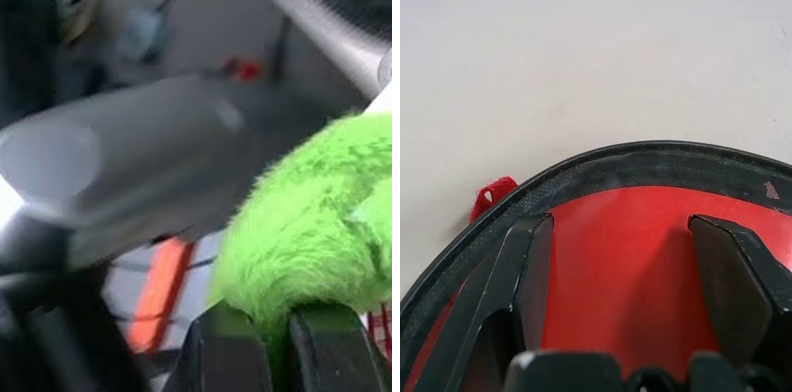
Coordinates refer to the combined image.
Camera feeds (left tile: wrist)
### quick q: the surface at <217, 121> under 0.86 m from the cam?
Yes.

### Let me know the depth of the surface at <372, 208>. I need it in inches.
3.3 in.

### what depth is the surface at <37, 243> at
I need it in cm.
34.8 cm.

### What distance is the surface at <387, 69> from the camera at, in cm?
16.9 cm.

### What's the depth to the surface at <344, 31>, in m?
0.177 m.

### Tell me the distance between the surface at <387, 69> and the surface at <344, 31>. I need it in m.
0.016 m.

